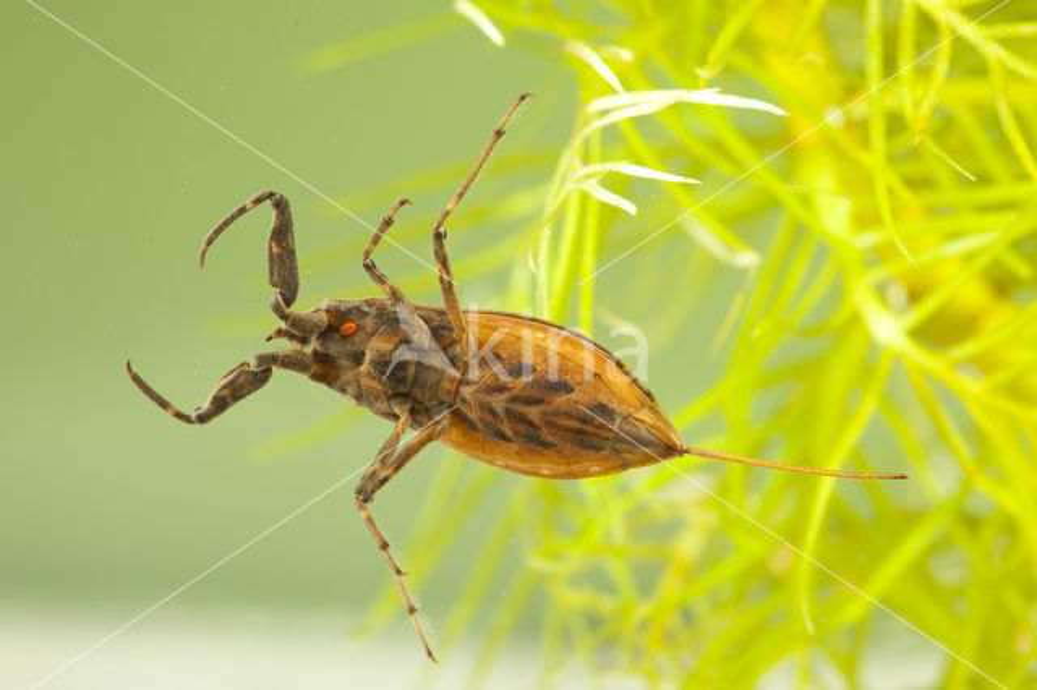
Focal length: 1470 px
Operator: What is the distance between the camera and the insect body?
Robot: 7.0 cm
